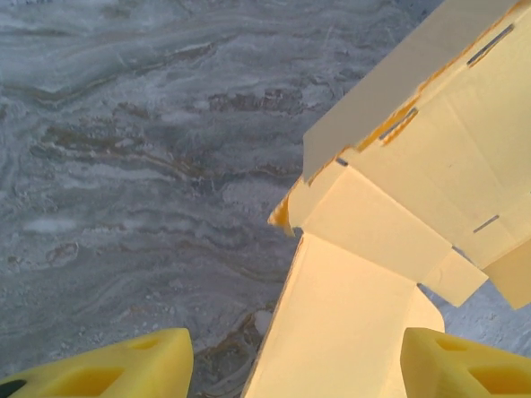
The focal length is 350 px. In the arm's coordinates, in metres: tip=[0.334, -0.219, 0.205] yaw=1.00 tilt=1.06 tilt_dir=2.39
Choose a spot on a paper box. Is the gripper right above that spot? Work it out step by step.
Paper box: pixel (350, 332)
Spot straight below the gripper: (237, 392)
Gap right in the image ≈ 0.068 m
Gap up in the image ≈ 0.038 m
Image right, in the arm's axes = (cos(yaw), sin(yaw)) = (cos(1.00), sin(1.00)) = (0.540, 0.841)
Image up, in the arm's axes = (-sin(yaw), cos(yaw)) = (-0.841, 0.540)
Move = gap right × image right + gap up × image up = 0.068 × (0.540, 0.841) + 0.038 × (-0.841, 0.540) = (0.005, 0.078) m
Target = tip + move = (0.334, -0.219) + (0.005, 0.078) = (0.339, -0.141) m
Distance to move = √(0.005² + 0.078²) = 0.078 m
Lined up (within 0.02 m)? 0.078 ≥ 0.02, so no
